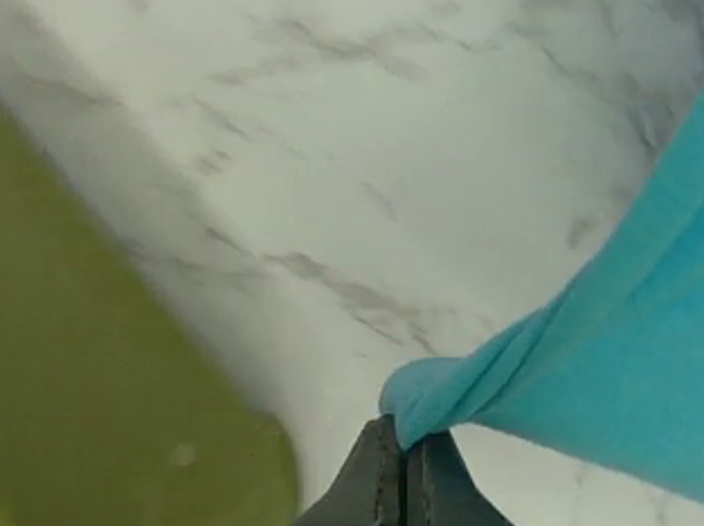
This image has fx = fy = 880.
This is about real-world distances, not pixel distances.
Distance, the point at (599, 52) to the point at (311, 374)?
184 millimeters

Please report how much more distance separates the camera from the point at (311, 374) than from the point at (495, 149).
55 millimeters

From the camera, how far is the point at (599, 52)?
321 millimeters

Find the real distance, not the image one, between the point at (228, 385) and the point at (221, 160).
102 millimeters

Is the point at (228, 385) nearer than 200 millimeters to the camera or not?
nope

